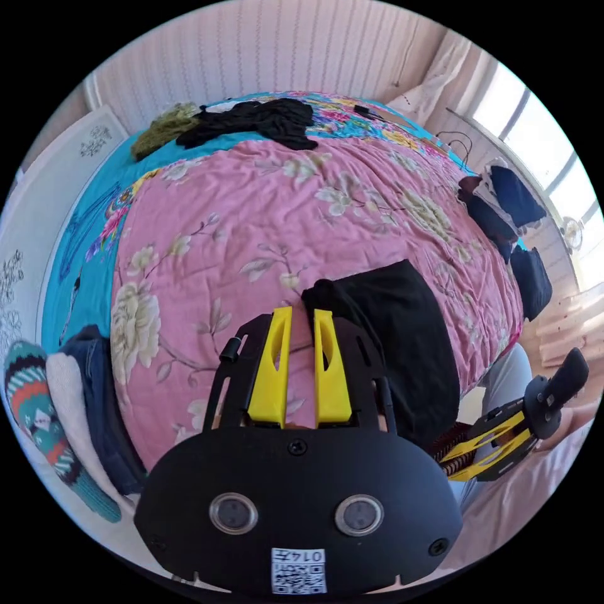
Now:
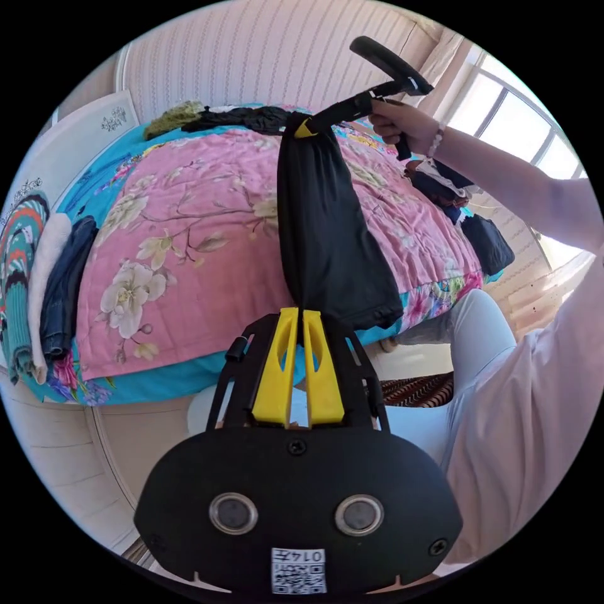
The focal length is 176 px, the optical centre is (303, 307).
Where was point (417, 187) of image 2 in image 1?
[474, 218]
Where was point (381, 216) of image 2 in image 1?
[453, 298]
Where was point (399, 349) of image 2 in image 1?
hidden
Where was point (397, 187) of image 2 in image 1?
[461, 230]
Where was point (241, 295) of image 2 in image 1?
hidden
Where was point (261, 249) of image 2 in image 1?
hidden
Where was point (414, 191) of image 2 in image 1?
[474, 227]
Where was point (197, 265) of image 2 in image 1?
hidden
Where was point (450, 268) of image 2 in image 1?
[501, 342]
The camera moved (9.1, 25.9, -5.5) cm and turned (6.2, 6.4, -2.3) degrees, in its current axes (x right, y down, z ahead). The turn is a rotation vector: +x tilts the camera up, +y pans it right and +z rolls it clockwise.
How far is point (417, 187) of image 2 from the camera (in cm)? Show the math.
In image 1: (474, 218)
Lens distortion: too large to triangulate
Depth by eye ≈ 54.9 cm
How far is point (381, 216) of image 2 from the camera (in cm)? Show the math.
In image 1: (453, 298)
Lens distortion: too large to triangulate
Depth by eye ≈ 38.8 cm
